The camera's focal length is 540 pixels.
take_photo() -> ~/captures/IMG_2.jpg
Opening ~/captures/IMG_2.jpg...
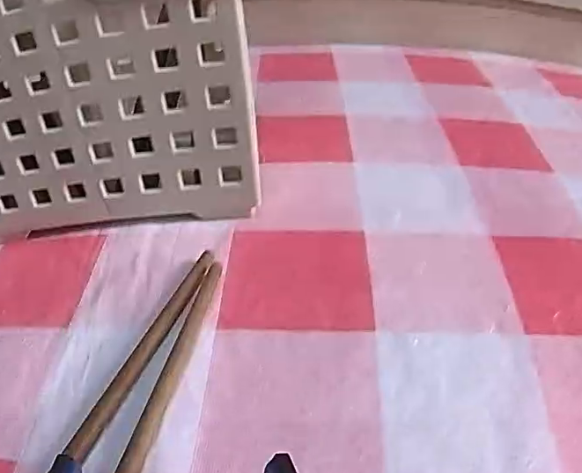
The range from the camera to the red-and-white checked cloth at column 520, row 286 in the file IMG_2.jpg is 8 inches.
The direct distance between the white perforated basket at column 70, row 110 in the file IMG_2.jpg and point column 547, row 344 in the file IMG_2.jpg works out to 8 inches.
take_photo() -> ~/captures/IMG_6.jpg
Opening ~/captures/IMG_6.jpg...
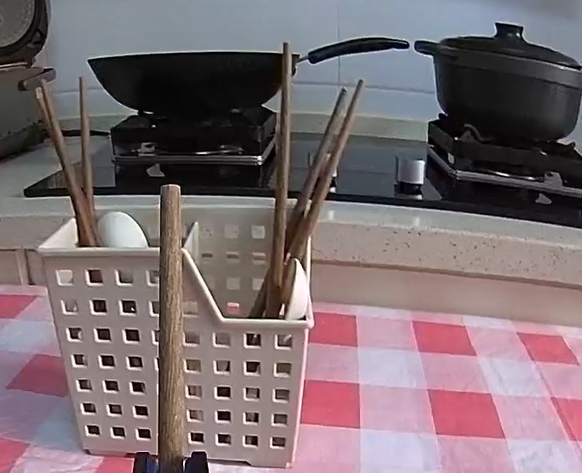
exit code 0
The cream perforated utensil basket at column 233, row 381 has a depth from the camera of 12 inches.
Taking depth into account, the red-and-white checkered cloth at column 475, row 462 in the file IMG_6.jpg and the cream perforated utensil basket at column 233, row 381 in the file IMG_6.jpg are 7 inches apart.
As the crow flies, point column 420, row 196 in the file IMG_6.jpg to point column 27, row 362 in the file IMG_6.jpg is 17 inches.
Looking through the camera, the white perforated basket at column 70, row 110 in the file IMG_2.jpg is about 8 inches away.
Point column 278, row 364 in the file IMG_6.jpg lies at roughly 12 inches from the camera.
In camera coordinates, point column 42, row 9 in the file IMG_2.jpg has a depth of 7 inches.
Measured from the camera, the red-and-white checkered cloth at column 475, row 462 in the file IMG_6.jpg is 13 inches away.
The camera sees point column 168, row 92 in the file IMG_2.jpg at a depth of 8 inches.
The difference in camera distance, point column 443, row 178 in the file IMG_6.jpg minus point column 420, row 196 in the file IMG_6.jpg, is 5 inches.
